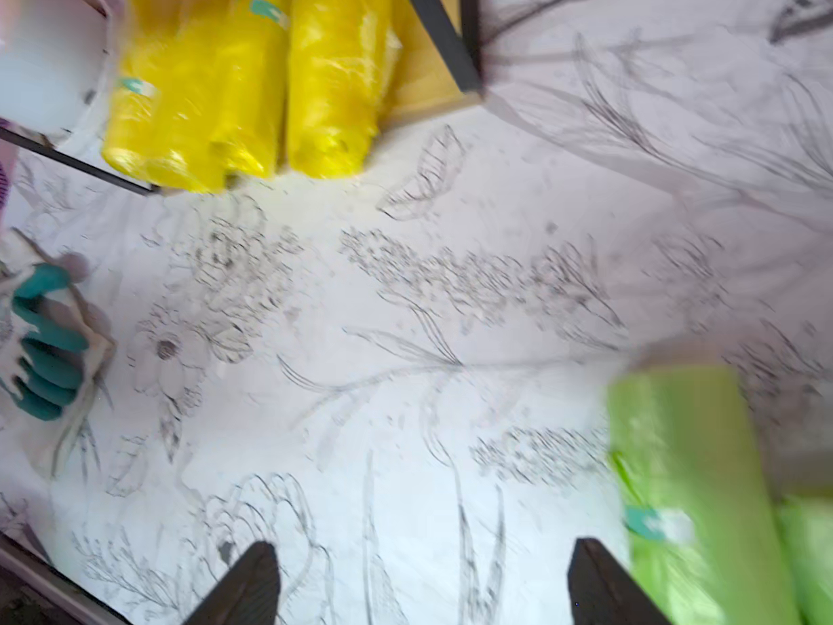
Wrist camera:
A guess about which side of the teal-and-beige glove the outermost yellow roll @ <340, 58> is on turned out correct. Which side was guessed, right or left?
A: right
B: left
A

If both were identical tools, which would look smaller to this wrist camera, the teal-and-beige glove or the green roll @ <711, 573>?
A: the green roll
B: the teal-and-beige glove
B

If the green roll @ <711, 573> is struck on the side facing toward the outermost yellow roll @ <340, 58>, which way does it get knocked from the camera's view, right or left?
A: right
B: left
A

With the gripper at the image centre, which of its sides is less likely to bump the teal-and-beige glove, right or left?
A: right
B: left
A

